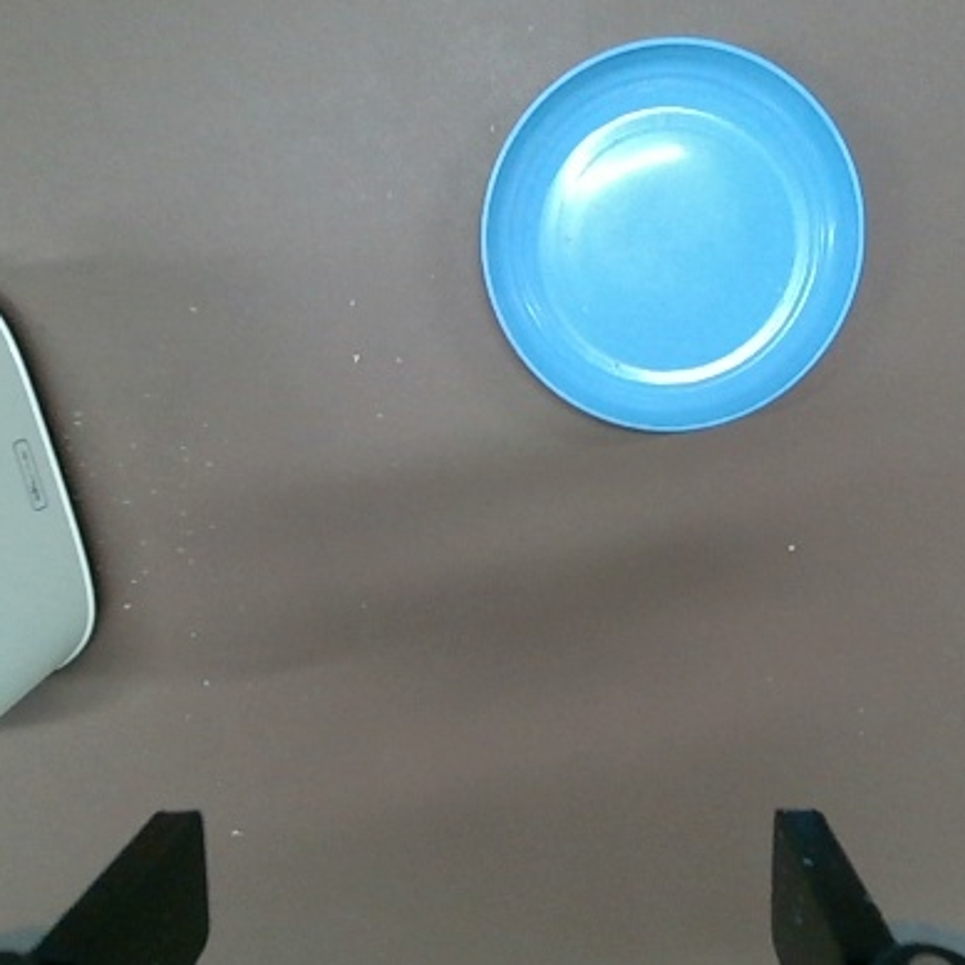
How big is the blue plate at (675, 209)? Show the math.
Physical size ≈ 19.8 cm
Edge pixels: (672, 40), (672, 430)
Size in the image = 430 - 40 = 390 px
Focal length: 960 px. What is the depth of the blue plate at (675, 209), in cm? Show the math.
Depth = focal length · physical size / size in the image = 960 · 19.8 / 390 = 48.7 cm
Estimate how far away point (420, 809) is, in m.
0.587
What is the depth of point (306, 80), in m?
0.492
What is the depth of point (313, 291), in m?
0.515
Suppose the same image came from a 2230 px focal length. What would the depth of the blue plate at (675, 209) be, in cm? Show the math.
Depth = focal length · physical size / size in the image = 2230 · 19.8 / 390 = 113.2 cm
